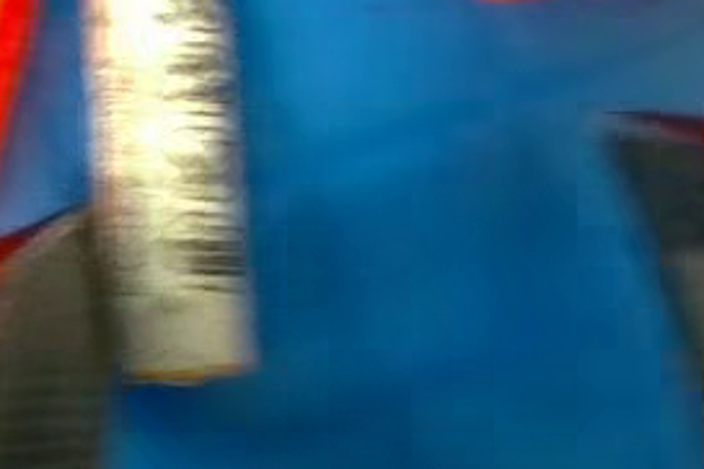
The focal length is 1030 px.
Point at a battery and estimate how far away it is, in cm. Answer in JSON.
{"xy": [169, 182], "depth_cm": 10.5}
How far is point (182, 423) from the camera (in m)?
0.11
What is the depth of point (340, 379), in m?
0.11
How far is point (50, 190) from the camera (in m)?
0.11
